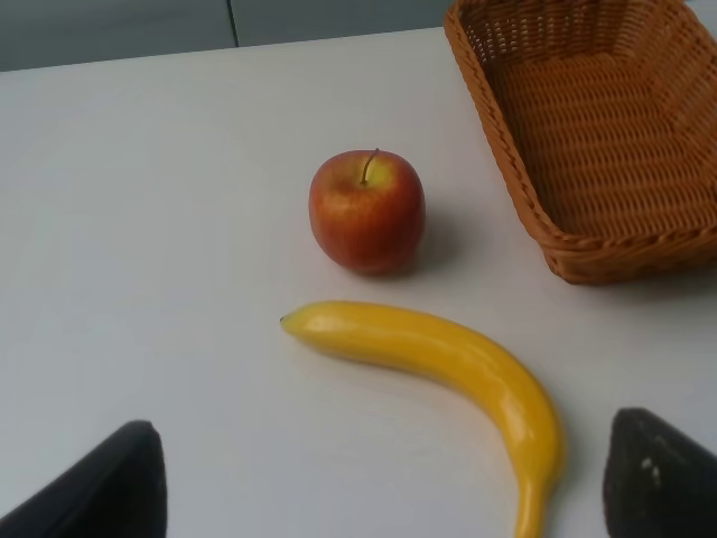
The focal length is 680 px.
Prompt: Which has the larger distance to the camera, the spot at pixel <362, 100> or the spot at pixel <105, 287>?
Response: The spot at pixel <362, 100>.

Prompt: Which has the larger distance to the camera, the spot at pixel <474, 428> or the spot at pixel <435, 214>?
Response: The spot at pixel <435, 214>.

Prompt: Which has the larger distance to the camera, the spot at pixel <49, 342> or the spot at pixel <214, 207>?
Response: The spot at pixel <214, 207>.

